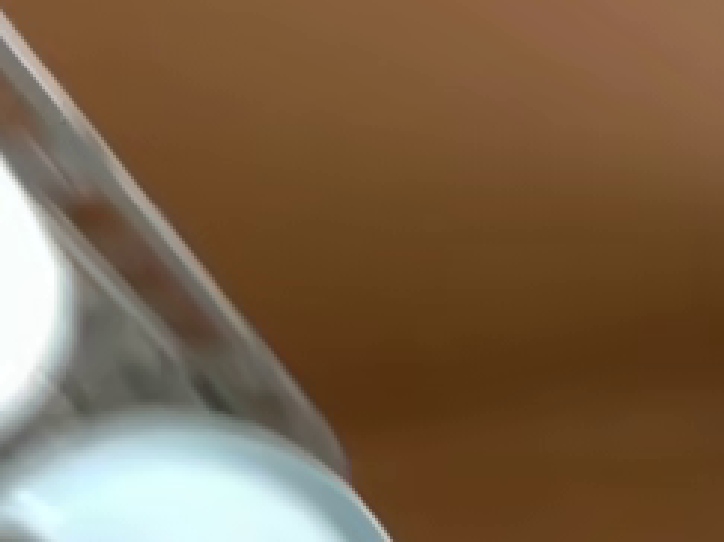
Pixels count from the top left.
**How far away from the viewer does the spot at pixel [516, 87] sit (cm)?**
about 53.1cm

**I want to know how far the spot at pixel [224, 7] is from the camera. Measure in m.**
about 0.476m

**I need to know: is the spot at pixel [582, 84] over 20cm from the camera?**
yes

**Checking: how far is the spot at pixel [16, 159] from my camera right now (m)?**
about 0.372m

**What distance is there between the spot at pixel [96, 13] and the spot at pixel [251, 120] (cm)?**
about 10.7cm

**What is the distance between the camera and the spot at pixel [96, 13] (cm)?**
about 47.4cm

